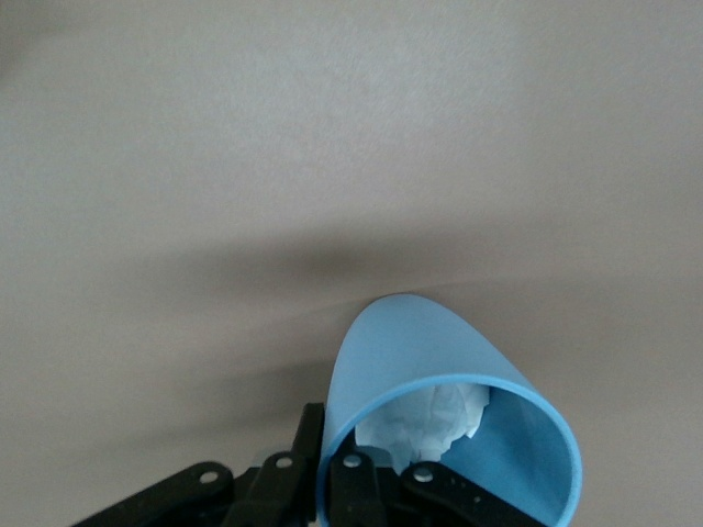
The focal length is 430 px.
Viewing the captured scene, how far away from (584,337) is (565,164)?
0.309 feet

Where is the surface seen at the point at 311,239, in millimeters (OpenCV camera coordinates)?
(-22, -14, 214)

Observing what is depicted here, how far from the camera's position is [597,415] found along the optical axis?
0.789 feet

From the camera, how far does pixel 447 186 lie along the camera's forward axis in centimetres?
21.1

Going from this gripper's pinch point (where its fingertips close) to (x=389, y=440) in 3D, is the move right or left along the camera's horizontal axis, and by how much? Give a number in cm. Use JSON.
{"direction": "right", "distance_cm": 2.5}

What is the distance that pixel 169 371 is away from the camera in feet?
0.739

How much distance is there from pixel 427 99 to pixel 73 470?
27.4 cm

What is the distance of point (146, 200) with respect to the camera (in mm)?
207

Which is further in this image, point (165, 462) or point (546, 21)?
point (165, 462)

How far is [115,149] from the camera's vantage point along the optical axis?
201 mm

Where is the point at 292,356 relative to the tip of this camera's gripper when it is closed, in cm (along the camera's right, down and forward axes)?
(-2.3, -1.6, 6.2)

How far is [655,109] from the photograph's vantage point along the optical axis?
207 millimetres

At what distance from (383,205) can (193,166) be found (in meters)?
0.094

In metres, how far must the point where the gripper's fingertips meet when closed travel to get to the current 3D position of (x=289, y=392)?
0.071

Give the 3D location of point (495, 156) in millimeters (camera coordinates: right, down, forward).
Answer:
(69, -55, 209)

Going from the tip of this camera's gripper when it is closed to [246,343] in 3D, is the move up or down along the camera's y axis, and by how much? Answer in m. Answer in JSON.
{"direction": "up", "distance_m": 0.023}

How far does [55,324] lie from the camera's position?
21.8 centimetres

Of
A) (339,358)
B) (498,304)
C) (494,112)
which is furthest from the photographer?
(498,304)

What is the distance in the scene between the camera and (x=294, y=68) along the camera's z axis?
197 mm

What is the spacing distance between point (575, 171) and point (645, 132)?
3.9cm

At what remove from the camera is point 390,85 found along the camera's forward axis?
0.200 meters

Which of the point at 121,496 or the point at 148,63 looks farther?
the point at 121,496

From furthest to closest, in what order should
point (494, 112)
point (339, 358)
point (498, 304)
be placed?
point (498, 304) > point (494, 112) > point (339, 358)

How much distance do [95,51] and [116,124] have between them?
0.033m

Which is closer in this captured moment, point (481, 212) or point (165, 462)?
point (481, 212)

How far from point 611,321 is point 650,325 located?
0.023m

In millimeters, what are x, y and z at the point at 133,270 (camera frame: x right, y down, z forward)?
(-112, 1, 213)
